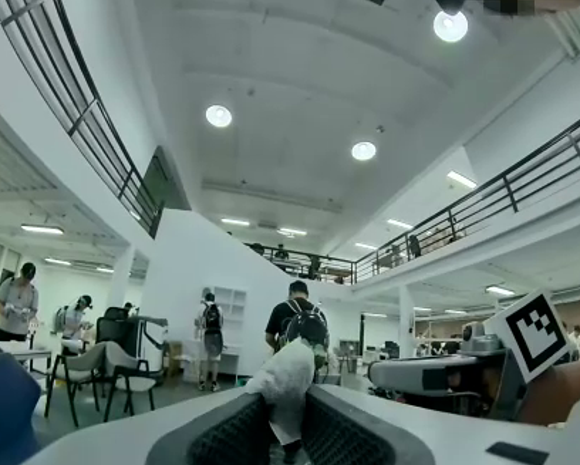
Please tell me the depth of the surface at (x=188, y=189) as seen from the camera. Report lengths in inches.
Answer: 278.4 inches
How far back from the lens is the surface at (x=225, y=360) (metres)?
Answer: 4.035 metres
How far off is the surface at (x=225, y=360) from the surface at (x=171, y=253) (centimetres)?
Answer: 283.5 centimetres
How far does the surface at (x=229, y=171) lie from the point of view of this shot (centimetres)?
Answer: 756.9 centimetres
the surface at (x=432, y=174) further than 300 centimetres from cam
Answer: yes
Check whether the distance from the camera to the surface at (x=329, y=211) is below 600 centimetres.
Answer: no
